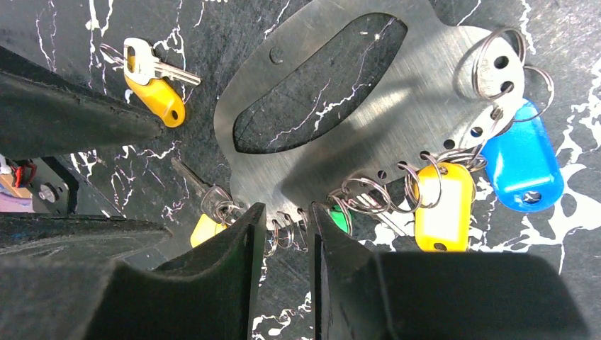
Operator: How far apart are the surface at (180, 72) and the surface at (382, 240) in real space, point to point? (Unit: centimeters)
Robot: 14.1
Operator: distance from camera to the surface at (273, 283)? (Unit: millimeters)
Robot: 213
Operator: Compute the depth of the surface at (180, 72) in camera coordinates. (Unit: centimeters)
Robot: 16.7
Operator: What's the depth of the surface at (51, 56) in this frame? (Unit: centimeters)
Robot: 21.5
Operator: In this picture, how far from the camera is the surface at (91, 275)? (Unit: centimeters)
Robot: 3.4
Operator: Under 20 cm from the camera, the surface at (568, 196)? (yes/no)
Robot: yes
